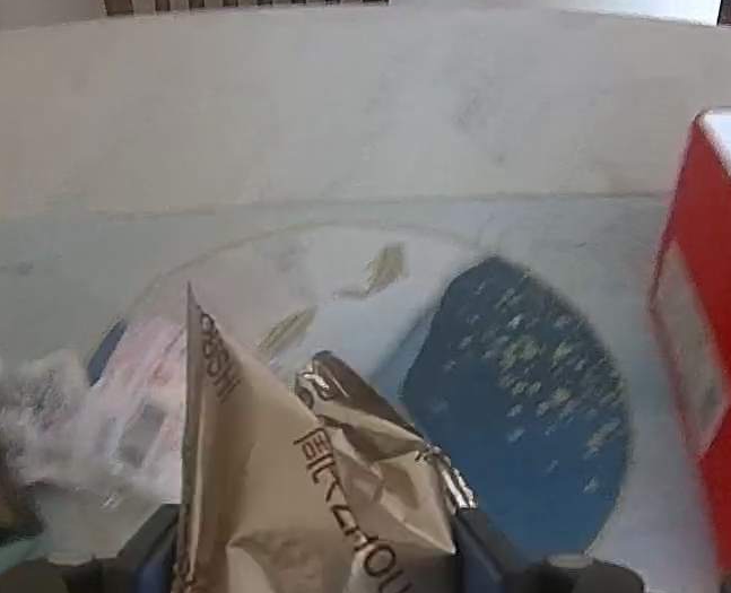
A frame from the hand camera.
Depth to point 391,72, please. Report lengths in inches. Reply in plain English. The camera is separated from point 391,72 by 24 inches.
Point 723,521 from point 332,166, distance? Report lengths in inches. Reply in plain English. The straight-line distance between point 723,521 and point 332,166 is 12 inches.
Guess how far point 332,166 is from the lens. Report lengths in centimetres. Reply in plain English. The range from the camera to point 332,166 is 50 centimetres.
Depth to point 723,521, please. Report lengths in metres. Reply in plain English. Along the camera's viewing axis, point 723,521 is 0.30 metres out.
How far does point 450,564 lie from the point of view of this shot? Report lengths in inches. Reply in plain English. The estimated depth of point 450,564 from the camera is 5 inches.
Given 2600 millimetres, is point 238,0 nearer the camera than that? yes
